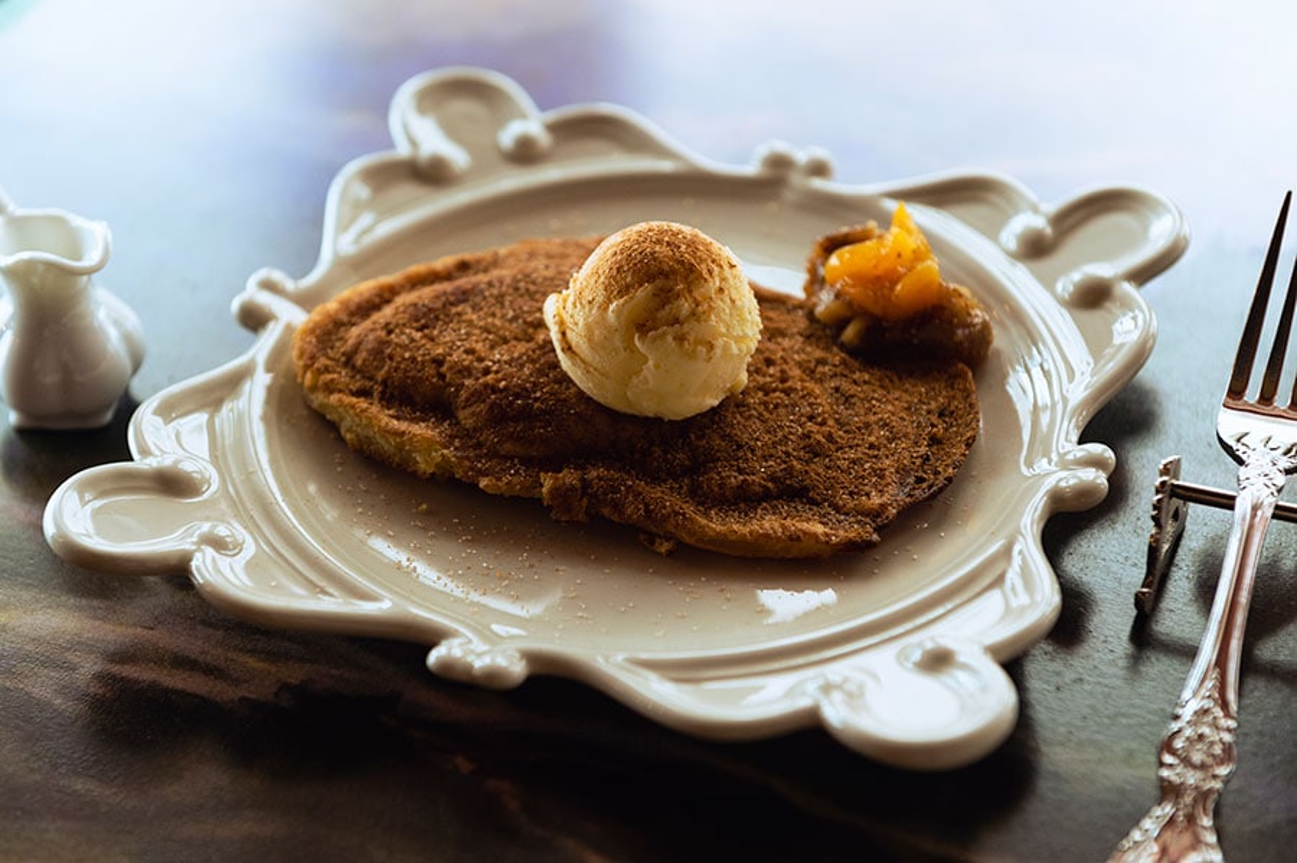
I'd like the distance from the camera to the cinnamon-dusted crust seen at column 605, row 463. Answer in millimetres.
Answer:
560
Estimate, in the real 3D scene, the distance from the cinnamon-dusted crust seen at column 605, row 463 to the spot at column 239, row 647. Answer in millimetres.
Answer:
101
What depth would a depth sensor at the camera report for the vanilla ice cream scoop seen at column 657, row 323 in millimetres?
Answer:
555
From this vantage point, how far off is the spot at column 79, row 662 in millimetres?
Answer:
530
